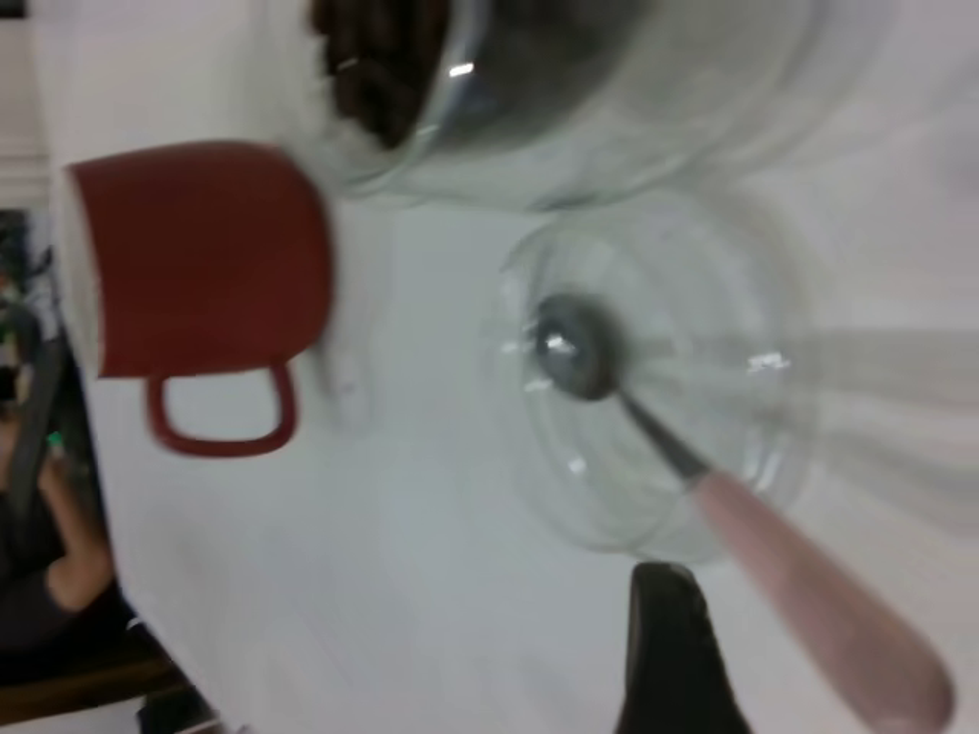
> width check, the red cup vs 6 centimeters: is it wider
Yes or no?
yes
